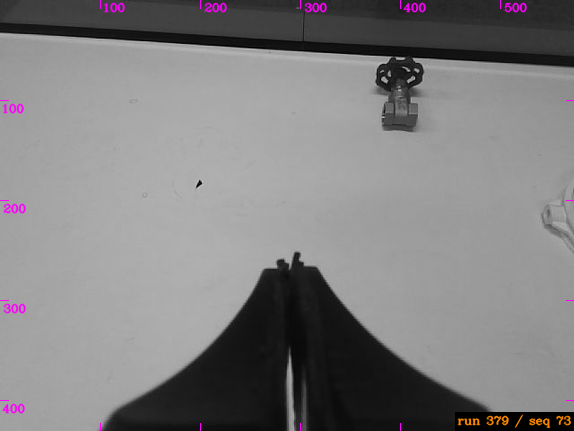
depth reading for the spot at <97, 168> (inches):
17.5
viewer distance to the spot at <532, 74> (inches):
21.1
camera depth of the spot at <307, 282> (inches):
4.4
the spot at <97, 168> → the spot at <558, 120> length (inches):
19.4
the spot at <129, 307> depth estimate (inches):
13.9
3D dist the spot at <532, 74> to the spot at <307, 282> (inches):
21.3
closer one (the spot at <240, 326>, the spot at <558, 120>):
spot at <240, 326>
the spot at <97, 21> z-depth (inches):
22.9
